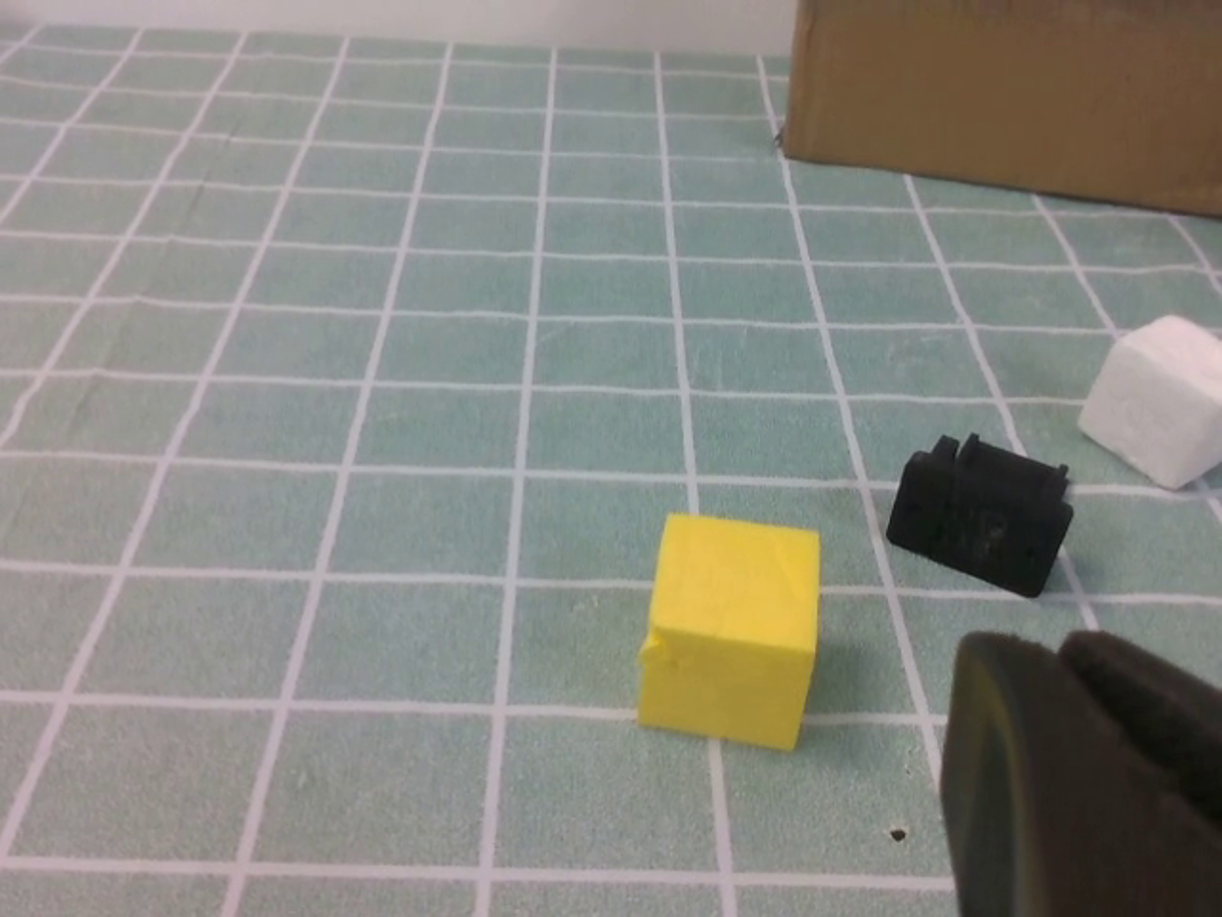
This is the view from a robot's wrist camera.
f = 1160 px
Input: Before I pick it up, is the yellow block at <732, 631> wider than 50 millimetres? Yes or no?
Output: No.
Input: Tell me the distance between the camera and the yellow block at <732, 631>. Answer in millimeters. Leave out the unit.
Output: 237
